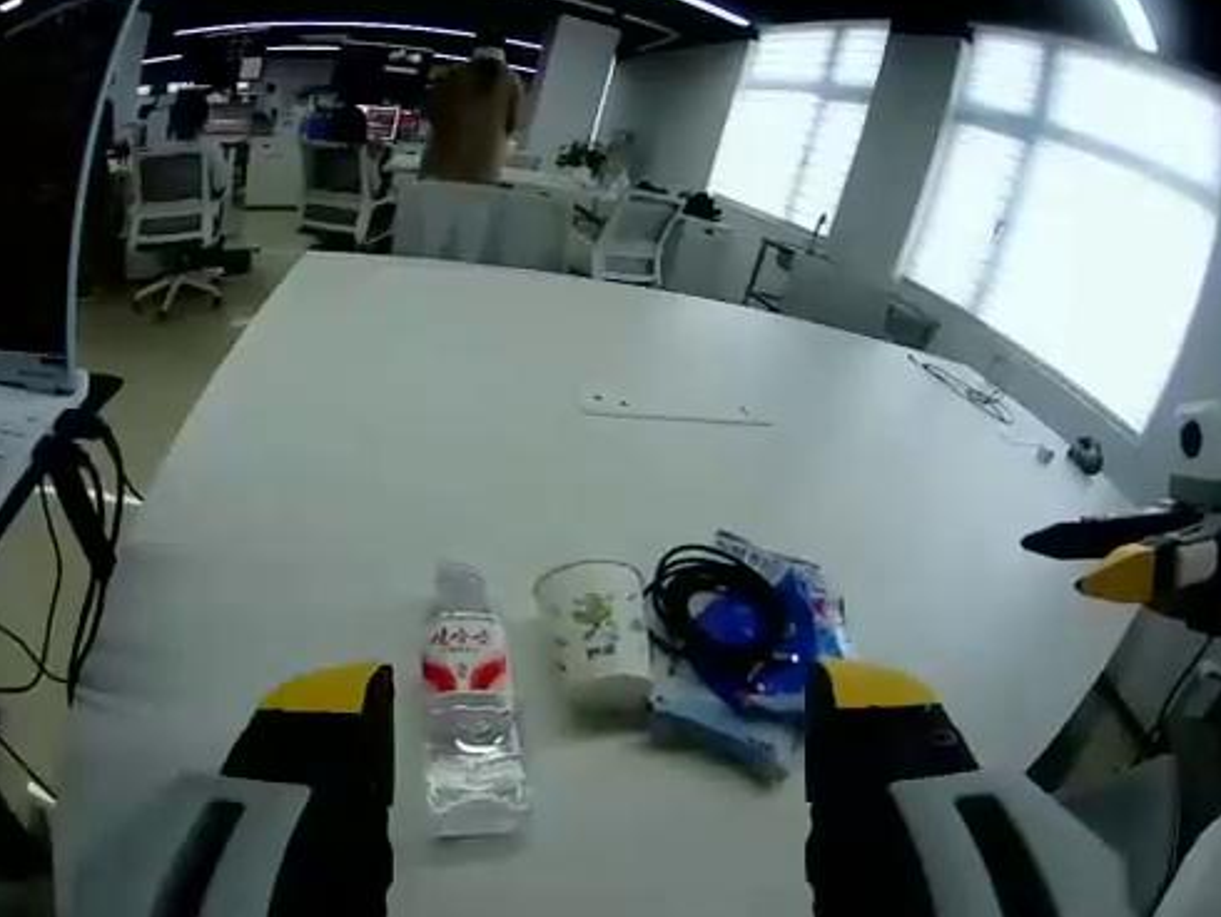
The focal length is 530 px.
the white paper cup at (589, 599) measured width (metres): 0.053
